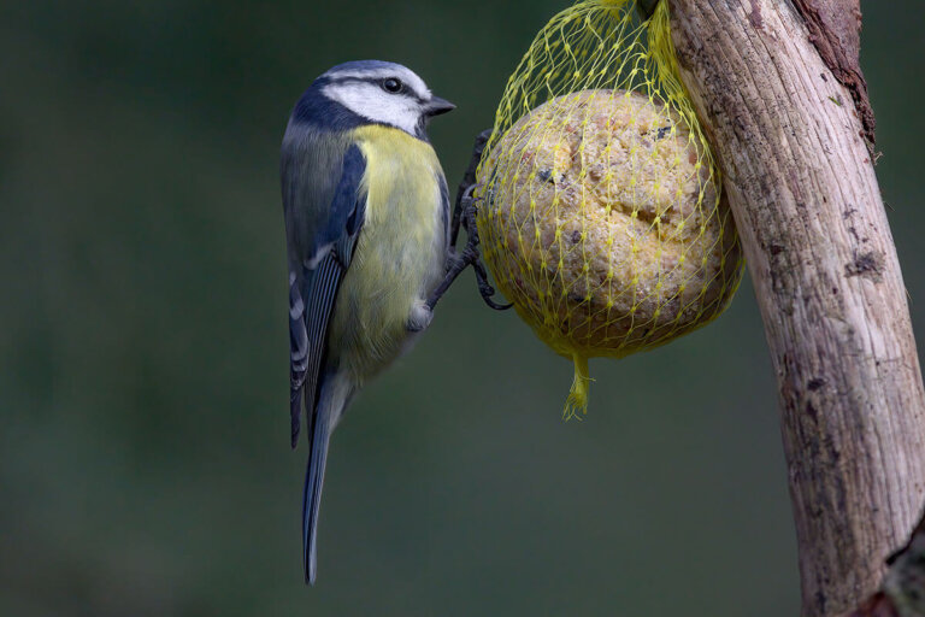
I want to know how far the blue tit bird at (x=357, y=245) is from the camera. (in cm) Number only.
30.7

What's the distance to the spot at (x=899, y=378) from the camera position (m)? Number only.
0.229

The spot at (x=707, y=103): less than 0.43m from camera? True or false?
true

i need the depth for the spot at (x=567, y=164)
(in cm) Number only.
25.6

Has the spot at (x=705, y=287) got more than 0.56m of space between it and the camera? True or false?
false

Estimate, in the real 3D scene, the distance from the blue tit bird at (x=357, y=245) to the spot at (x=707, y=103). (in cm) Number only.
8.6

